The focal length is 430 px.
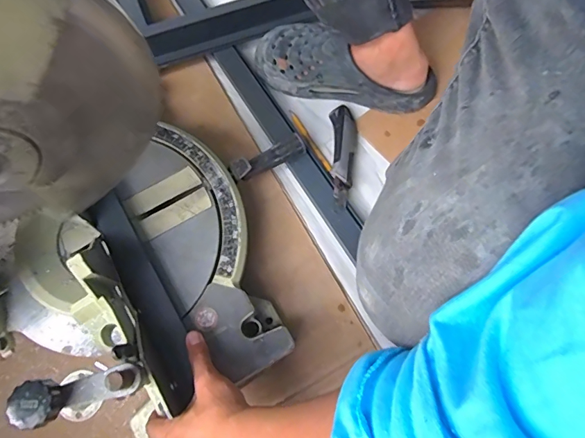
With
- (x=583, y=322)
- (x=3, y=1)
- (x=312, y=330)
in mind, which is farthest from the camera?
(x=312, y=330)

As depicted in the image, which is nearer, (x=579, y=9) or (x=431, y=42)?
(x=579, y=9)

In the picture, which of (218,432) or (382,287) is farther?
(218,432)

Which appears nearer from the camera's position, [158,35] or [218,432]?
[218,432]

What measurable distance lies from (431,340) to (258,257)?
1.368 feet

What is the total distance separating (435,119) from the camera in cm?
30.1

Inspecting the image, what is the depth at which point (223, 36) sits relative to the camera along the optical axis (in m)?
0.671

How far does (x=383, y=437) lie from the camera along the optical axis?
20.5cm

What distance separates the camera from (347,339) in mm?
570

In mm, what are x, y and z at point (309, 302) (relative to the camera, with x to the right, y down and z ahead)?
(22, 113, 587)

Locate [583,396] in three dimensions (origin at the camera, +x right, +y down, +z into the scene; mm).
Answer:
(97, 59, 148)

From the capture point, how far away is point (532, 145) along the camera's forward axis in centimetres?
24.2

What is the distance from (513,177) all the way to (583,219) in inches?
1.92

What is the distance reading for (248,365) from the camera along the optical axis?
482mm

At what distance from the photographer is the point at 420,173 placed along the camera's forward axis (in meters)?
0.261

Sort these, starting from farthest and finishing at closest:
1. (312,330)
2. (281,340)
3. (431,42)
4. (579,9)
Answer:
(431,42) → (312,330) → (281,340) → (579,9)

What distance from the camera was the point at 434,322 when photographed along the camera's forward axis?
8.27 inches

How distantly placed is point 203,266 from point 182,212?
0.244ft

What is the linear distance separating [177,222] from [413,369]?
0.387m

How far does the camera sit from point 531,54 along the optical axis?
29.0 cm

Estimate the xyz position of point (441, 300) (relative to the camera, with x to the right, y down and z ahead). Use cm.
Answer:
(7.7, 4.2, 22.9)

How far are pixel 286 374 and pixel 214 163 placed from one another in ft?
0.941

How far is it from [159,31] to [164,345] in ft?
1.457
